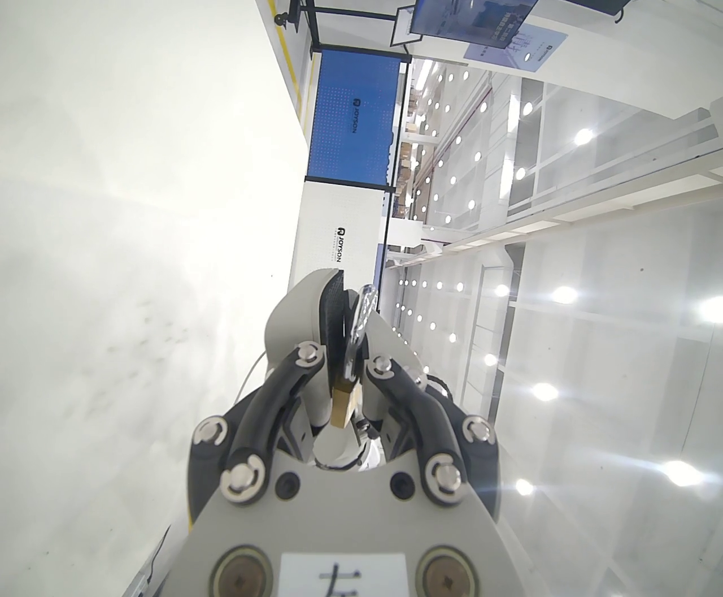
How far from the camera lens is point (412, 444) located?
0.07m

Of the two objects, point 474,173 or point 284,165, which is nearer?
point 284,165

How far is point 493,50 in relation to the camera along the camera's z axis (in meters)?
2.25

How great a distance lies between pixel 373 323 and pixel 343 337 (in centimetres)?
1.6

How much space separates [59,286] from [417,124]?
728.1cm

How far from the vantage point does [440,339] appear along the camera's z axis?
262.84 inches

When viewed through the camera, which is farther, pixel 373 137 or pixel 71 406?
pixel 373 137

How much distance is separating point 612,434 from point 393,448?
5.26m

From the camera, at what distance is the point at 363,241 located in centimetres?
301.6

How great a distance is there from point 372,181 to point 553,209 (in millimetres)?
2997

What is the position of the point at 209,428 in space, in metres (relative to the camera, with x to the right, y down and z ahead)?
(-0.039, 0.035, 0.072)

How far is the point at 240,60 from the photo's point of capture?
0.866ft

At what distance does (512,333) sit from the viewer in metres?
5.06

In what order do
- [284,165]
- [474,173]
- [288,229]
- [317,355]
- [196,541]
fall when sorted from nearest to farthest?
[196,541]
[317,355]
[284,165]
[288,229]
[474,173]

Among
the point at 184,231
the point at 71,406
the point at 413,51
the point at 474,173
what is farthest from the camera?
the point at 474,173

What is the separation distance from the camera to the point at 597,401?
3673mm

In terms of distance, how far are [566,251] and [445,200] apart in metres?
2.89

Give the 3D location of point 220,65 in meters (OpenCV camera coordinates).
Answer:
(-0.119, -0.212, 0.232)

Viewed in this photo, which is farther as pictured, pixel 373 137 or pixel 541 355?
pixel 541 355

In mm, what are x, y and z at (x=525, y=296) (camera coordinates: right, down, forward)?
(3190, -51, 4871)

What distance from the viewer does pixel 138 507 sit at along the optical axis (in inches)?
8.79

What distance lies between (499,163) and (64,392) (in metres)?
6.00

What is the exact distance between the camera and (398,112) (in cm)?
283.9
